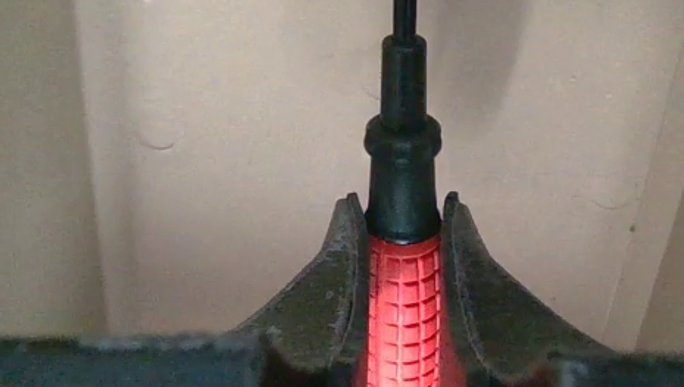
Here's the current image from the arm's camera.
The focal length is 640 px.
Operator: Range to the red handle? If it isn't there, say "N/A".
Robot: ~0.134 m
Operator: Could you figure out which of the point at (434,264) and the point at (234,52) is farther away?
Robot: The point at (234,52)
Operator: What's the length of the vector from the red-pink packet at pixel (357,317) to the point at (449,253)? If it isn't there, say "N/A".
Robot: N/A
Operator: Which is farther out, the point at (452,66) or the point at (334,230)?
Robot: The point at (452,66)
